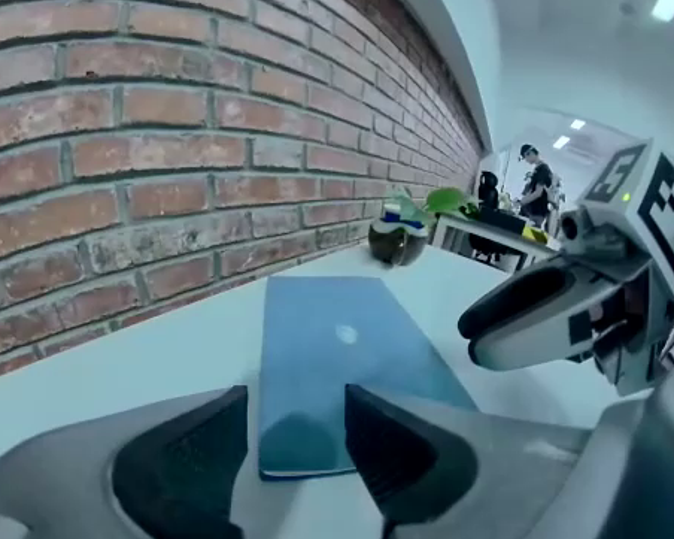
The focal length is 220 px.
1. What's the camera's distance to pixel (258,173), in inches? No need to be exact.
13
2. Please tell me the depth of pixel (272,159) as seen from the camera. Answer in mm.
350
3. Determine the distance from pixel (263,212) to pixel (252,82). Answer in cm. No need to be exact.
21
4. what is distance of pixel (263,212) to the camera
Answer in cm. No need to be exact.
37
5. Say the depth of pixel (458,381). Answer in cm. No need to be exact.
17
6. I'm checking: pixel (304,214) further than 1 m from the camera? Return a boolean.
False
